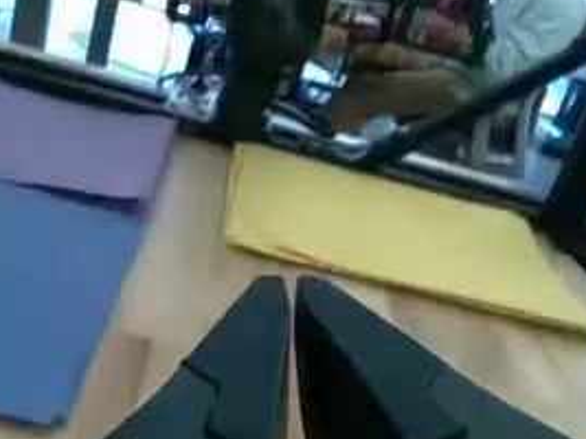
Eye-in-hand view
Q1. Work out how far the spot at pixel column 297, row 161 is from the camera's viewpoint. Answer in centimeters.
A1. 74.4 cm

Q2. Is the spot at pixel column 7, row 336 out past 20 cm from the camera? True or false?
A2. true

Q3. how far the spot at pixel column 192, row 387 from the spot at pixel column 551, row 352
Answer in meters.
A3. 0.506 m

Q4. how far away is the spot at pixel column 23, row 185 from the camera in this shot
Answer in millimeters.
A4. 517 mm

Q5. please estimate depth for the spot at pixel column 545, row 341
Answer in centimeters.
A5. 54.5 cm

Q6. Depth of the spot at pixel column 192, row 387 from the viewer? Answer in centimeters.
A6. 6.8 cm

